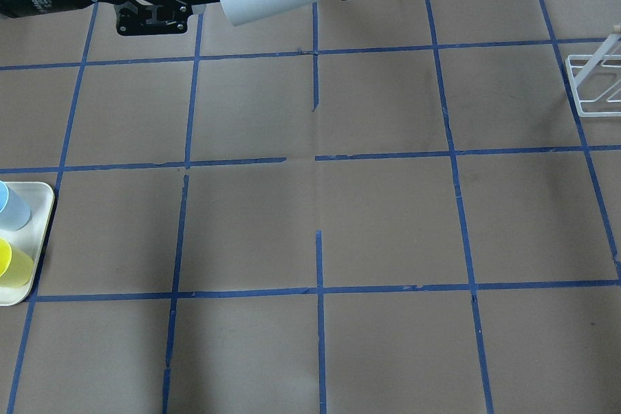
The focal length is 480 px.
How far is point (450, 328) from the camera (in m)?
0.750
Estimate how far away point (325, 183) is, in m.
0.862
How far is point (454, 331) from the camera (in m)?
0.748
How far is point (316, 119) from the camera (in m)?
0.915
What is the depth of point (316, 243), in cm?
81.5
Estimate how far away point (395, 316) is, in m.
0.765
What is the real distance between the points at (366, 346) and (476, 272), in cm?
21.6
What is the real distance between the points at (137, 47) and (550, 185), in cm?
84.8
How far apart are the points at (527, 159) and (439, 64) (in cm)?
24.8
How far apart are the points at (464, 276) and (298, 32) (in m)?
0.579
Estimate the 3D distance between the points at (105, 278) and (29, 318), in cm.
13.6
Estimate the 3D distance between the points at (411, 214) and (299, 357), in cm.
30.0
